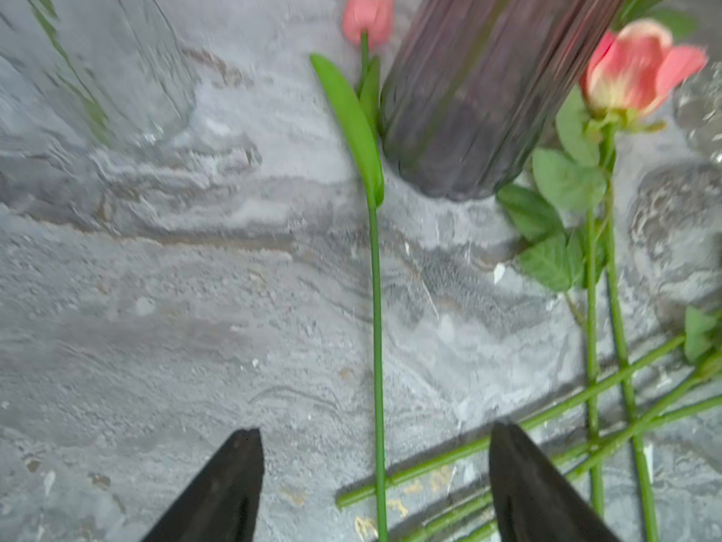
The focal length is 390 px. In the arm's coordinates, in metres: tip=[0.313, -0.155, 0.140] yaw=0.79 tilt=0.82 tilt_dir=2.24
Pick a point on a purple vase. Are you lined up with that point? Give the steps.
Purple vase: at (521, 44)
Going straight down, the gripper lands at: (345, 397)
Gap right in the image ≈ 0.061 m
Gap up in the image ≈ 0.130 m
Image right, in the arm's axes = (cos(yaw), sin(yaw)) = (cos(0.79), sin(0.79)) = (0.704, 0.710)
Image up, in the arm's axes = (-sin(yaw), cos(yaw)) = (-0.710, 0.704)
Move = gap right × image right + gap up × image up = 0.061 × (0.704, 0.710) + 0.130 × (-0.710, 0.704) = (-0.049, 0.135) m
Target = tip + move = (0.313, -0.155) + (-0.049, 0.135) = (0.264, -0.020) m
Distance to move = √((-0.049)² + 0.135²) = 0.144 m
Lined up (within 0.02 m)? 0.144 ≥ 0.02, so no
